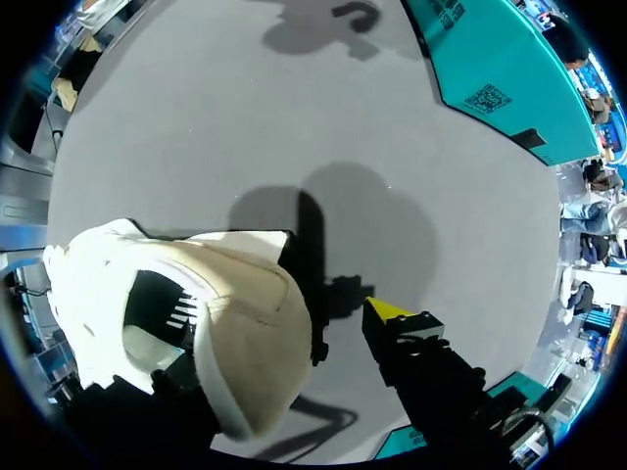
1. For this image, determine the depth of pixel column 335, row 320. Give it in cm. Roughly is fine.
Around 15cm
2. At what distance from the camera does pixel column 269, row 165 appear? Give it in cm. Roughly is fine.
Around 15cm
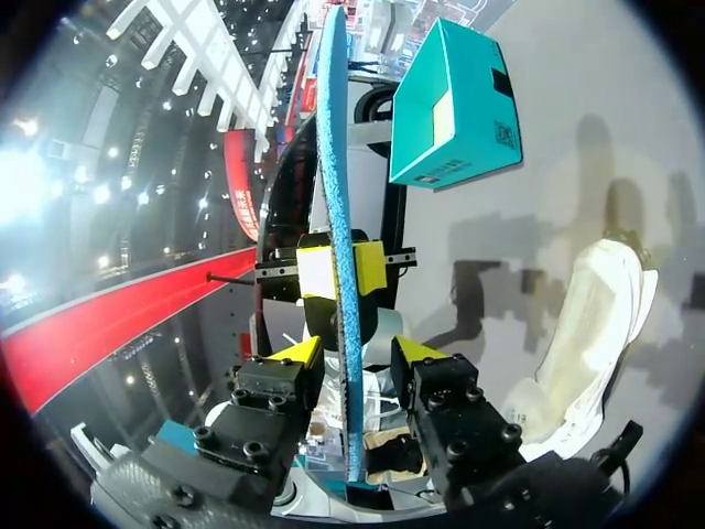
3. For this image, determine the depth of pixel column 294, row 236. Give it in cm. Roughly is fine.
Around 270cm
4. At what distance from the camera does pixel column 267, row 197 appear? Give it in cm. Roughly is fine.
Around 248cm
